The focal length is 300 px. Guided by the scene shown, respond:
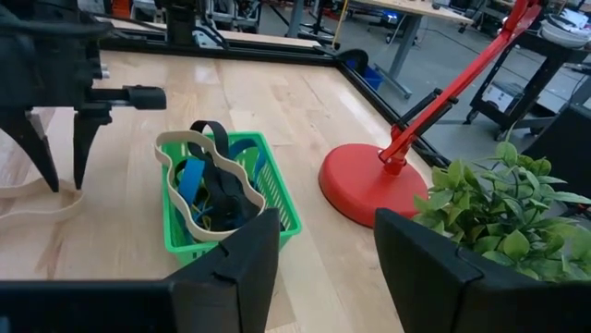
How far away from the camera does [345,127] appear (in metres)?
0.53

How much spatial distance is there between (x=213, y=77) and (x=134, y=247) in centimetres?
38.1

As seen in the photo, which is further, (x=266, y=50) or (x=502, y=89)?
(x=502, y=89)

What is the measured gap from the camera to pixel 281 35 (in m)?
3.17

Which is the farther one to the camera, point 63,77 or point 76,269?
point 76,269

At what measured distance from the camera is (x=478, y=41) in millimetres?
5186

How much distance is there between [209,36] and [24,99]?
0.49 m

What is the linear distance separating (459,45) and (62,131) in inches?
232.46

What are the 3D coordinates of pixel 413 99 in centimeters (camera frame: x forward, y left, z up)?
(283.7, -111.3, 64.8)

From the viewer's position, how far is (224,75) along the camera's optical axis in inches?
22.90

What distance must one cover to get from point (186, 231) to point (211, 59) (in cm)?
46.7

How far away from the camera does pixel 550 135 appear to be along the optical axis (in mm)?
2134

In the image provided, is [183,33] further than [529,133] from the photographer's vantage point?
No

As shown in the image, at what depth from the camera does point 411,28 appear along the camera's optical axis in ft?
8.96

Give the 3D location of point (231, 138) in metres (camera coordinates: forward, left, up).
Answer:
(0.347, 0.076, 0.034)

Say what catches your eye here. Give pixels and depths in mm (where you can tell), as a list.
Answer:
- green plant (500, 203): 230 mm
- tan band (33, 205)
- wooden table (276, 102): 547 mm
- green bin (288, 212): 281 mm

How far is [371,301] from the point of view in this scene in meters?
0.29

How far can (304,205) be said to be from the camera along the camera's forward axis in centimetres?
36.6
